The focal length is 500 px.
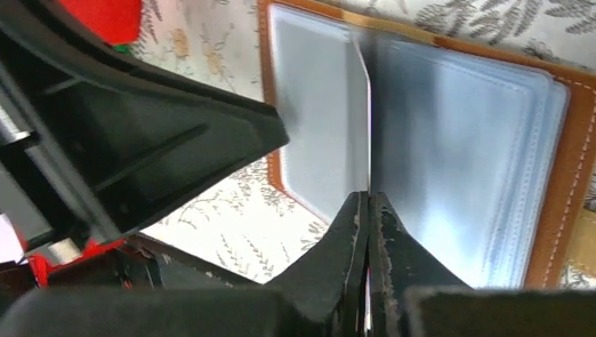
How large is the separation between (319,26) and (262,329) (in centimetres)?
17.8

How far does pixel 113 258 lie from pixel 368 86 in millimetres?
417

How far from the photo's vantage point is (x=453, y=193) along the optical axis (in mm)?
169

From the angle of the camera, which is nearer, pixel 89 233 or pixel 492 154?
pixel 492 154

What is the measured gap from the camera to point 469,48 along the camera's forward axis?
0.15 meters

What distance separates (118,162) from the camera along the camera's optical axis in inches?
8.15

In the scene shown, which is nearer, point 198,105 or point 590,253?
point 590,253

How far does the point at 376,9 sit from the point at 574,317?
6.59 inches

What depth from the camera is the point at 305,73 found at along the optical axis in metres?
0.21

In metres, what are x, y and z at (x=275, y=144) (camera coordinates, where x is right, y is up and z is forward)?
(-0.009, 0.011, 0.220)

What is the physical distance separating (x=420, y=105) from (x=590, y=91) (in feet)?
0.19

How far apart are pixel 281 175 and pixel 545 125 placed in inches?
5.96

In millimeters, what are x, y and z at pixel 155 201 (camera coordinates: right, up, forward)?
(-58, -13, 217)

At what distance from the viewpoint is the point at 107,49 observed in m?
0.22

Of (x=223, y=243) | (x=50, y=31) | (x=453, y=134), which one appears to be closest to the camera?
(x=453, y=134)

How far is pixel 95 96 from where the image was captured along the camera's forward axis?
19.6 centimetres

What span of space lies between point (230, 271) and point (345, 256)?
0.27 m

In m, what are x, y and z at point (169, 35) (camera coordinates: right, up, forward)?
(-0.079, 0.084, 0.321)

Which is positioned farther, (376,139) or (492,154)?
(376,139)

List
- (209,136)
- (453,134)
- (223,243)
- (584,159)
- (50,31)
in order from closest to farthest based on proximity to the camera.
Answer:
(584,159) → (453,134) → (50,31) → (209,136) → (223,243)

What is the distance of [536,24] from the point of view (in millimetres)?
135

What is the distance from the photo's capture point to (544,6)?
0.13 meters

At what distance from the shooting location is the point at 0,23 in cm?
17.1
